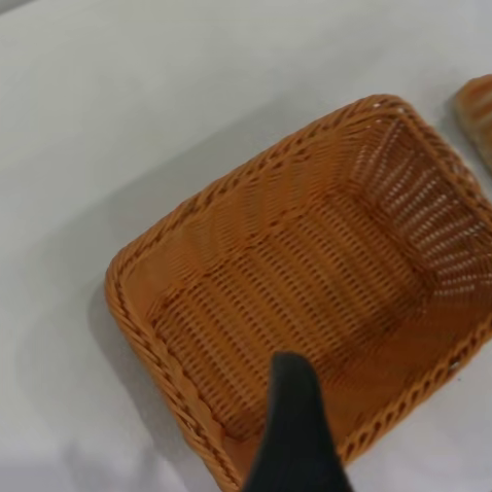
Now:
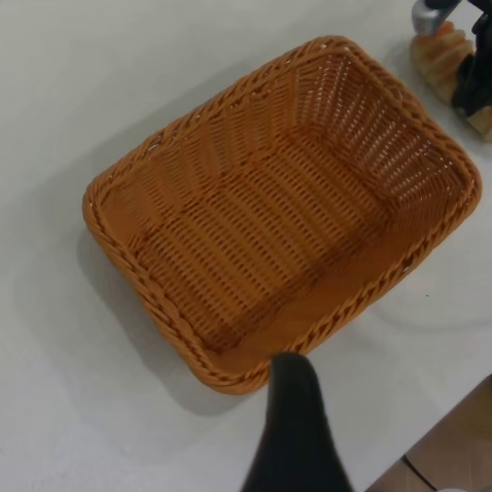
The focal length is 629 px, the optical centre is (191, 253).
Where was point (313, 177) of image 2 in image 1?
[348, 242]
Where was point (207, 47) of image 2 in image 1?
[236, 84]
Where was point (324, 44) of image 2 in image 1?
[377, 103]
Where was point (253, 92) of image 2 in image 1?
[296, 154]
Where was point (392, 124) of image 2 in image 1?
[442, 197]
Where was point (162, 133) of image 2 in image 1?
[195, 199]
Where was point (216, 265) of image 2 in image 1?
[241, 339]
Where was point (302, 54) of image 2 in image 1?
[352, 113]
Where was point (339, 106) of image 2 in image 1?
[382, 168]
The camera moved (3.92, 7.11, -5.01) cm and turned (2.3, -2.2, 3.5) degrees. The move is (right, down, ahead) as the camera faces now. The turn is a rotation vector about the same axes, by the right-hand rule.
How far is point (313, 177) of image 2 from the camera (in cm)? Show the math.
In image 1: (348, 242)
Lens distortion: small
Without the rotation = (348, 242) rotated by (-2.3, 2.2, -3.5) degrees = (374, 257)
Parallax in y = 257 - 177 = 80 px
Pixels from centre = 257 - 253 = 4 px
Depth = (focal length × move down - pixels from centre × move ahead) / parallax = (629 × 7.11 - 4 × (-5.01)) / 80 = (4472.19 - (-20.04)) / 80 = 4492.23 / 80 = 56.2 cm
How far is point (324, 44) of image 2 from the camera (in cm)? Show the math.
In image 1: (377, 103)
Lens distortion: small
Without the rotation = (377, 103) rotated by (-2.3, 2.2, -3.5) degrees = (393, 116)
Parallax in y = 116 - 44 = 72 px
Pixels from centre = 116 - 253 = -137 px
Depth = (focal length × move down - pixels from centre × move ahead) / parallax = (629 × 7.11 - (-137) × (-5.01)) / 72 = (4472.19 - 686.37) / 72 = 3785.82 / 72 = 52.6 cm
